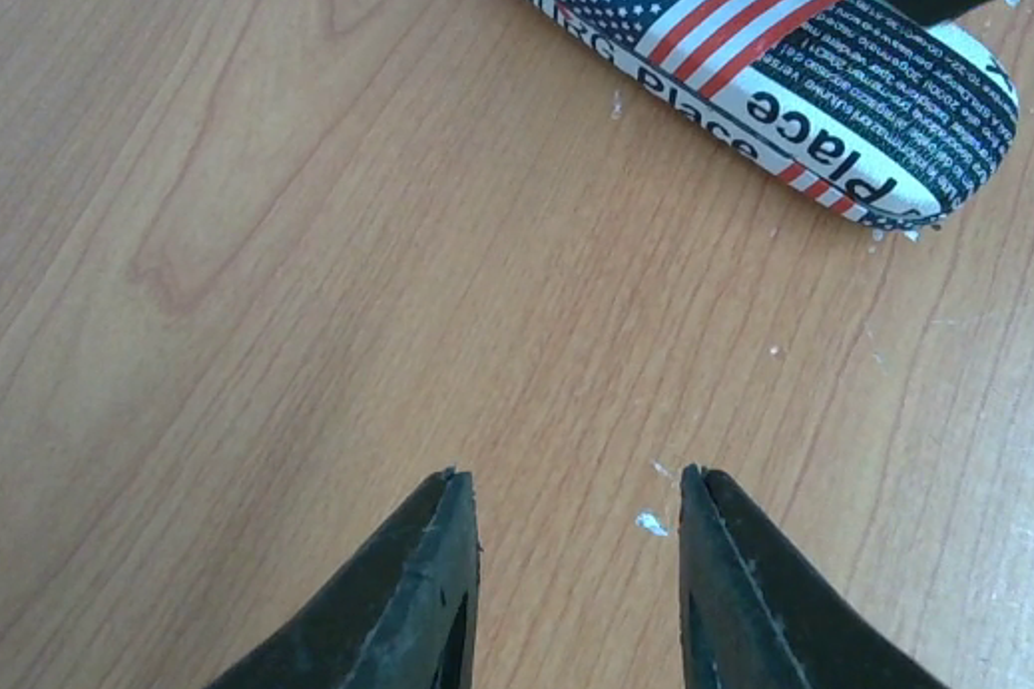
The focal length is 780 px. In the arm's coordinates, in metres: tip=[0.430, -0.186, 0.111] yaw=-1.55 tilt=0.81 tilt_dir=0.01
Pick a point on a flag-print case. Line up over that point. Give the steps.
Flag-print case: at (740, 18)
Where the gripper would land: (571, 533)
Offset right in the picture: about 0.041 m
Offset up in the picture: about 0.119 m
Picture right, in the arm's axes = (cos(yaw), sin(yaw)) = (cos(-1.55), sin(-1.55)) = (0.021, -1.000)
Picture up, in the arm's axes = (-sin(yaw), cos(yaw)) = (1.000, 0.021)
Move = offset right * picture right + offset up * picture up = 0.041 * (0.021, -1.000) + 0.119 * (1.000, 0.021) = (0.120, -0.039) m
Target = tip + move = (0.430, -0.186) + (0.120, -0.039) = (0.550, -0.225) m
Distance to move = sqrt(0.120^2 + (-0.039)^2) = 0.126 m
Lined up before the move (within 0.02 m)? 0.126 >= 0.02, so no
